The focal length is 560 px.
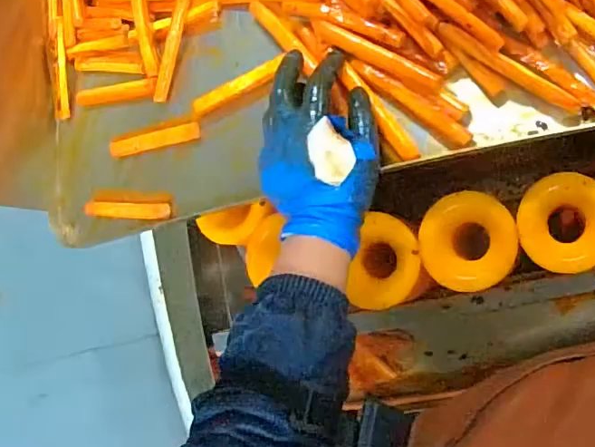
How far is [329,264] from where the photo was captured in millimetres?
422

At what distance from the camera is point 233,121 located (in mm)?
539

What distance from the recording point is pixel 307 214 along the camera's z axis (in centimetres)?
43.4

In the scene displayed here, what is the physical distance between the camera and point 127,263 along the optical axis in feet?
7.493

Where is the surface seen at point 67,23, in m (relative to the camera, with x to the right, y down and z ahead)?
(-0.315, -0.238, 0.644)

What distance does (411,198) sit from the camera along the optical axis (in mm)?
741

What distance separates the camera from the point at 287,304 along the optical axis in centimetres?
38.3

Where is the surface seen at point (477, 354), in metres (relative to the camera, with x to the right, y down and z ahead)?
(0.209, 0.158, 0.632)

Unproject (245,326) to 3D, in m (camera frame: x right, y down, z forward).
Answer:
(-0.038, 0.068, 0.376)

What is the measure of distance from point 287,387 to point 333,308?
0.070m

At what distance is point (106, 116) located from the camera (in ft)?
2.072

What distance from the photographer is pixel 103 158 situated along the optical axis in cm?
63.6

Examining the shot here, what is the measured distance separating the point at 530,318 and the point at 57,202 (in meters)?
0.607

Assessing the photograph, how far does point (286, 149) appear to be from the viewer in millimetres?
439
